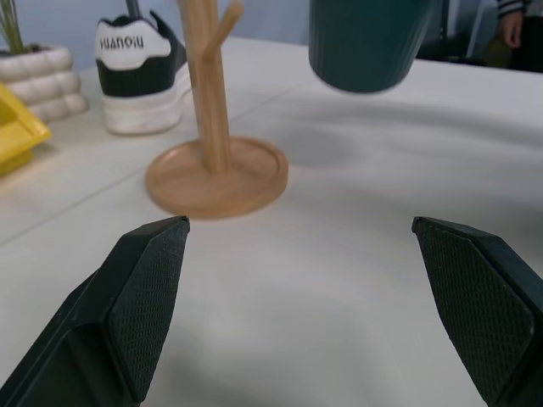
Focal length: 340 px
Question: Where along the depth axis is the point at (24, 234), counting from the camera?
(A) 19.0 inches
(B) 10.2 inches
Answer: B

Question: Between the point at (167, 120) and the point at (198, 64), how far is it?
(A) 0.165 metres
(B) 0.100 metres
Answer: A

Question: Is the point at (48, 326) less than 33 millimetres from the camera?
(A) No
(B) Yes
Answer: A

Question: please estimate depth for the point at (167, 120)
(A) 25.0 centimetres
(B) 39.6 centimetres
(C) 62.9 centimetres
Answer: B

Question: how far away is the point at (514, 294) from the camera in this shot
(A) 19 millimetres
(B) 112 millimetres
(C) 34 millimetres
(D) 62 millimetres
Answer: D

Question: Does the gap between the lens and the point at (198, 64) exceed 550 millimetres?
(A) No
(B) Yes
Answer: A

